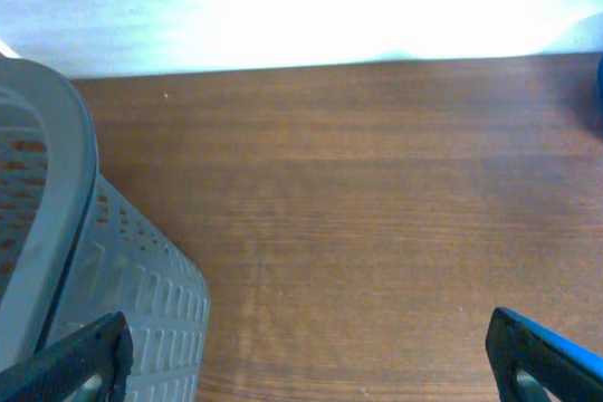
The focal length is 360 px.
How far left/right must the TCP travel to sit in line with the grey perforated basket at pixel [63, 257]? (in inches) 3.8 inches left
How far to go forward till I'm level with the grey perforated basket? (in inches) About 1.8 inches
